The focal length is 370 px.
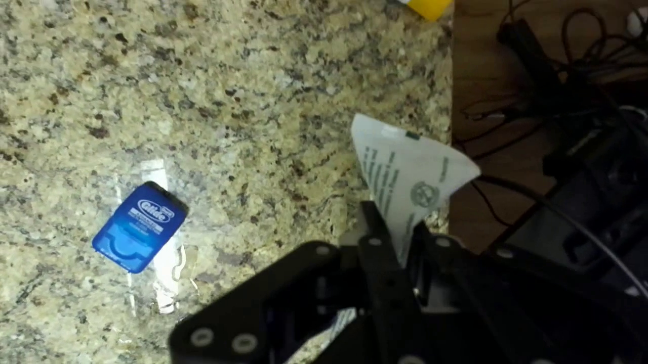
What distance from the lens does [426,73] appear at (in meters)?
0.306

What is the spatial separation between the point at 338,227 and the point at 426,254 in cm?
18.4

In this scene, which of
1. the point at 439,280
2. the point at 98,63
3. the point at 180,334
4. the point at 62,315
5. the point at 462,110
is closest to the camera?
the point at 180,334

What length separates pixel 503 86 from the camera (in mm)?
1023

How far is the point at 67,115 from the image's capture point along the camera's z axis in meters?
0.255

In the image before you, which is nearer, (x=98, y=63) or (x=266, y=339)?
(x=266, y=339)

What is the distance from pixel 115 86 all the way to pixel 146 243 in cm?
11.2

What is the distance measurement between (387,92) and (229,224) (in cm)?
16.4

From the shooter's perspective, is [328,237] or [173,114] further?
[328,237]

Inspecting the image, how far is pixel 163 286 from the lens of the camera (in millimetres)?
286

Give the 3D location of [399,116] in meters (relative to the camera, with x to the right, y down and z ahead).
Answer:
(0.062, -0.056, 0.306)

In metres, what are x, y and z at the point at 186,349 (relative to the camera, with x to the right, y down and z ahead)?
(-0.029, 0.035, 0.079)

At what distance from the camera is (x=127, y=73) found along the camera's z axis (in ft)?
0.847

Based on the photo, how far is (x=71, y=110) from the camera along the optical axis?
0.835ft

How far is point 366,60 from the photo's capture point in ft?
0.963

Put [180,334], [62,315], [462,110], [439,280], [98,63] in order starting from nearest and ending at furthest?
[180,334]
[439,280]
[98,63]
[62,315]
[462,110]

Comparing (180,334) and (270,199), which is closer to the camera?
(180,334)

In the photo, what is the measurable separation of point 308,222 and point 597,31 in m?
1.133

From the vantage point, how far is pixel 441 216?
1.085 feet

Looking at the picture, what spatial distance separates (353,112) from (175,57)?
137 millimetres

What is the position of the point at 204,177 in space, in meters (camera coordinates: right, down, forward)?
(-0.090, -0.005, 0.280)

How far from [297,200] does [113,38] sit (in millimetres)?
172

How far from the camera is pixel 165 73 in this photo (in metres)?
0.264
